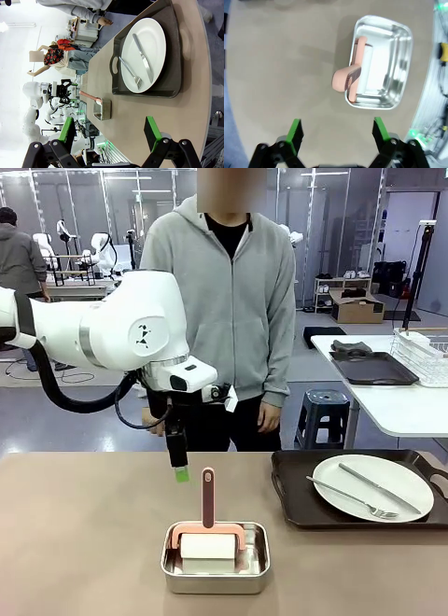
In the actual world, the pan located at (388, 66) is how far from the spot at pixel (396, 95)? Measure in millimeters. 75
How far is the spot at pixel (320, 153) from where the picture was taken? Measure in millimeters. 371
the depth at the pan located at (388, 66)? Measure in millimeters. 294
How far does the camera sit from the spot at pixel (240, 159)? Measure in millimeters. 1523
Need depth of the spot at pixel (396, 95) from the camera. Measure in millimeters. 267
